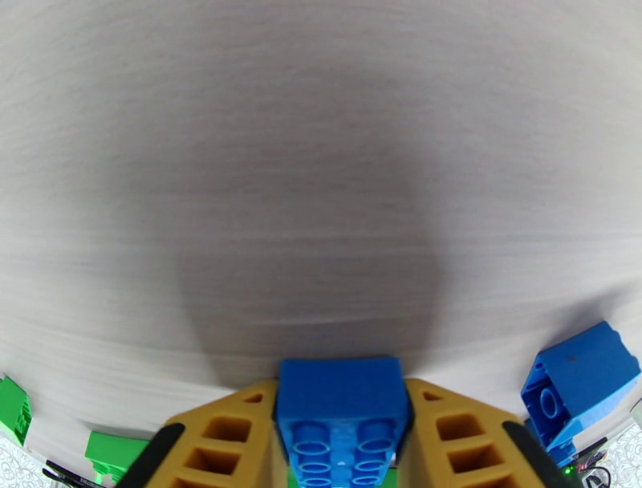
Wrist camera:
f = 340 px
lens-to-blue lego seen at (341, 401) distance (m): 0.072
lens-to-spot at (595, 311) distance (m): 0.091
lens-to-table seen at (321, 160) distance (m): 0.058
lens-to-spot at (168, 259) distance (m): 0.065
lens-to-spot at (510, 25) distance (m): 0.046
